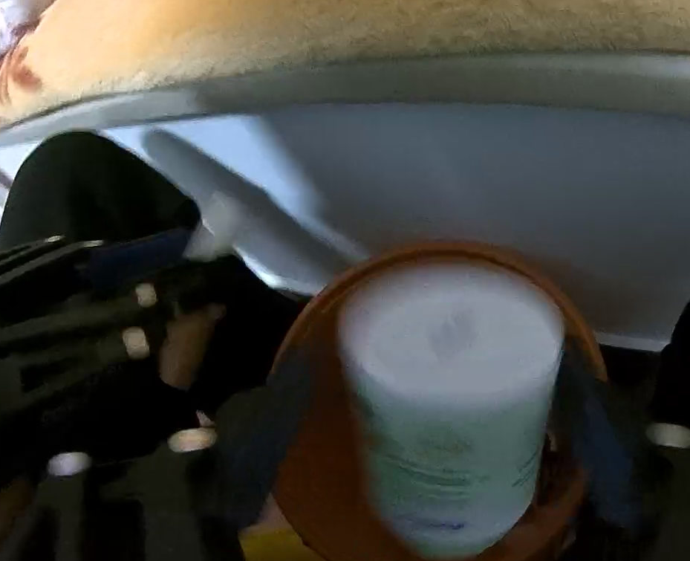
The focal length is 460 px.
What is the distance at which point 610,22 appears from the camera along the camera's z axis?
97 mm

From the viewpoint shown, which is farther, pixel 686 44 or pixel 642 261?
pixel 642 261

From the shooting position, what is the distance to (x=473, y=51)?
0.132 m

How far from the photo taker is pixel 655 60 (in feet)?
0.341

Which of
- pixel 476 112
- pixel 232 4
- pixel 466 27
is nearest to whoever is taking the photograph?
pixel 466 27

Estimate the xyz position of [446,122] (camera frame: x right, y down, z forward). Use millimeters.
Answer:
(47, -75, 204)

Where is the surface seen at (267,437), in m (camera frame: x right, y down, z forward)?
(-0.018, 0.035, 0.097)

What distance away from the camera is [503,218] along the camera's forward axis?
10.55 inches

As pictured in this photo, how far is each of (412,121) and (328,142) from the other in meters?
0.063

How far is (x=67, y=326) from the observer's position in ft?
0.384

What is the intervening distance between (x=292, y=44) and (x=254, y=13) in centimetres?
2.1

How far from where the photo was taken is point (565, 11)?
0.101 metres

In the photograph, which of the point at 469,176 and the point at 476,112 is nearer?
the point at 476,112

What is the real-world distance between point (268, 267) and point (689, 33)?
0.523 metres

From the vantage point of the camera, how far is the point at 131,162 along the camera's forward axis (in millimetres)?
257

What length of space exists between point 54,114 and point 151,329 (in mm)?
273

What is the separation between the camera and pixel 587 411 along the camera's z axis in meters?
0.093
